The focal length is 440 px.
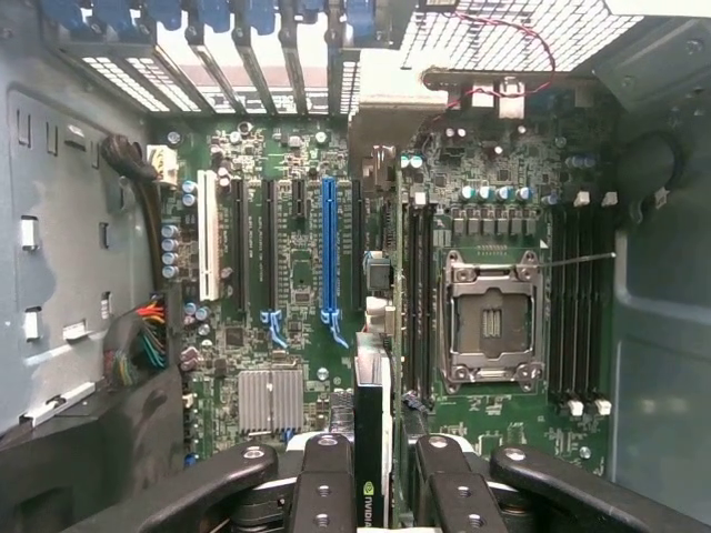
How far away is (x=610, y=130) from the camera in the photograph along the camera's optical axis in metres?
0.311

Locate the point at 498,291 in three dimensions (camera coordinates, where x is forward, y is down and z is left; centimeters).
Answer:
(31.1, 1.4, -10.2)

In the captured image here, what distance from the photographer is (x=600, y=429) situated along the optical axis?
1.064ft

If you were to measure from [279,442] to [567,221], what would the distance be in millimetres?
259

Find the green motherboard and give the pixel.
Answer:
(300, 333)

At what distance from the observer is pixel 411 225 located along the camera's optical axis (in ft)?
0.995

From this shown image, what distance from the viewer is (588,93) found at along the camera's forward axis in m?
0.286

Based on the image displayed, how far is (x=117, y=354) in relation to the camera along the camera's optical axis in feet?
0.769

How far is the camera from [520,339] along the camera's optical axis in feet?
1.034

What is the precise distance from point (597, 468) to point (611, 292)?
133 mm

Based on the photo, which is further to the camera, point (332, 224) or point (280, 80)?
point (332, 224)

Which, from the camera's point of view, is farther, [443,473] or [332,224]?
[332,224]

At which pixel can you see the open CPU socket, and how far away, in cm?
(492, 317), 31.3 cm

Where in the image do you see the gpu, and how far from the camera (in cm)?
(372,444), 12.2 cm

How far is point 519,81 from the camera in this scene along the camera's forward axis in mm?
277

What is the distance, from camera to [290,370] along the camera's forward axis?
30.7 cm

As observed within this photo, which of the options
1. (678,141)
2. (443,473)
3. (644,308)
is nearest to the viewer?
(443,473)

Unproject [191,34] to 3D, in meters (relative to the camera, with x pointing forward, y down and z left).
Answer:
(0.189, -0.103, 0.071)

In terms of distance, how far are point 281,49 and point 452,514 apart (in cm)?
19.6

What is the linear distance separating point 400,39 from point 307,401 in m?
0.237
